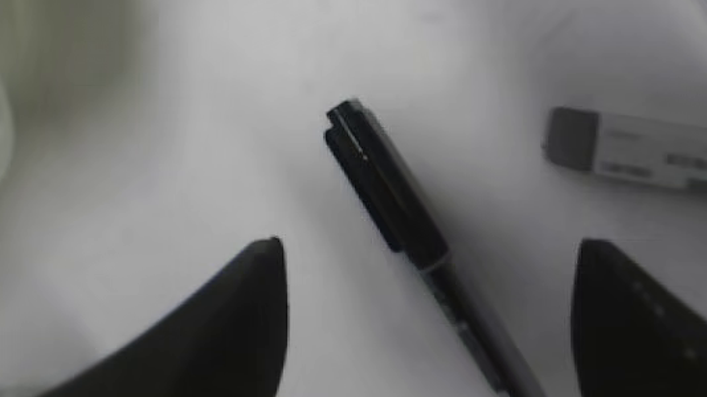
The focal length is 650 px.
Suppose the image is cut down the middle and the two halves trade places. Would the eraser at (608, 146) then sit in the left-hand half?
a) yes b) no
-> a) yes
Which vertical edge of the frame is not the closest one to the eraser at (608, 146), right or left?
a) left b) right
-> a) left
